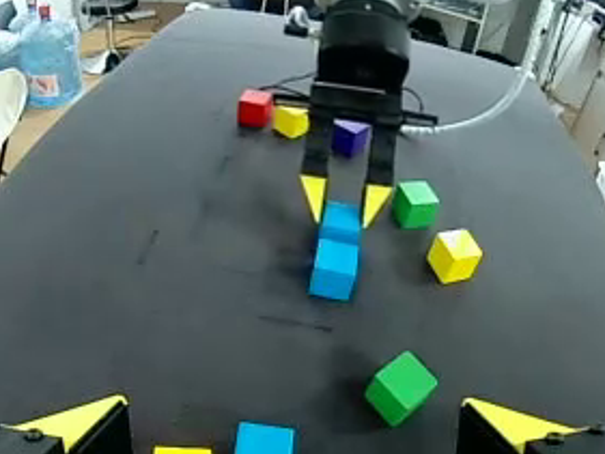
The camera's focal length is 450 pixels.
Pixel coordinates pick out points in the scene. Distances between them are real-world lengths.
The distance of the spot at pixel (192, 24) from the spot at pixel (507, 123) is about 552 millimeters.
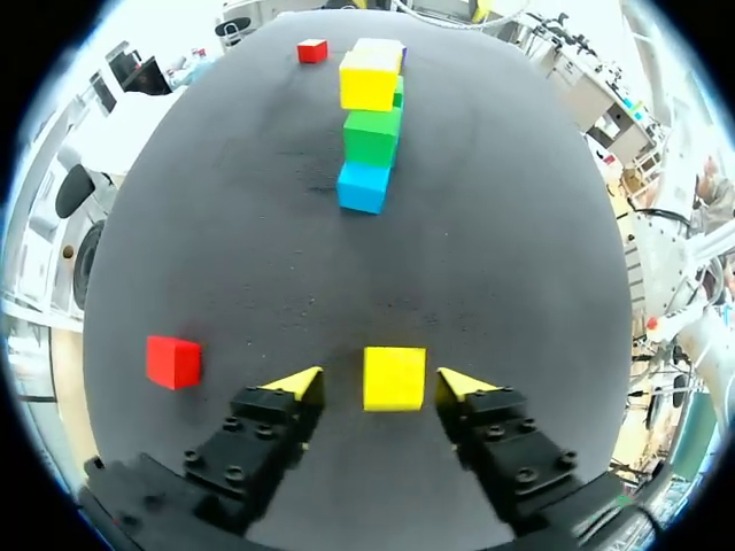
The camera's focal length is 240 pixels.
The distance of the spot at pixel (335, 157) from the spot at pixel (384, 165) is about 62 millimeters.
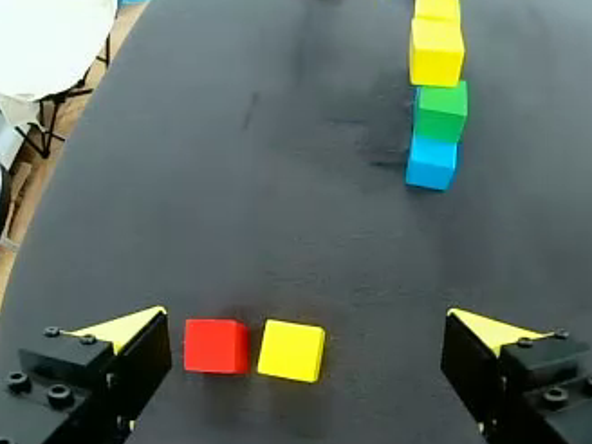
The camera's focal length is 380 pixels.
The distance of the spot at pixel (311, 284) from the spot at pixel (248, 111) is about 154 millimeters.
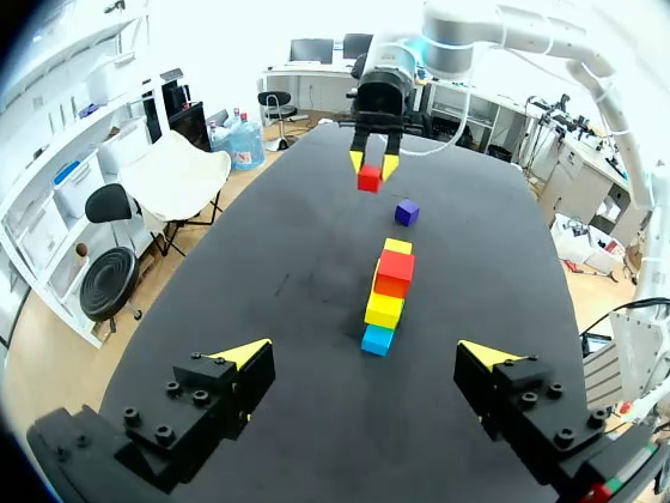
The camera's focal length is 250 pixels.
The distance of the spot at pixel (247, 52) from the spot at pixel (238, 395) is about 2907 millimeters.
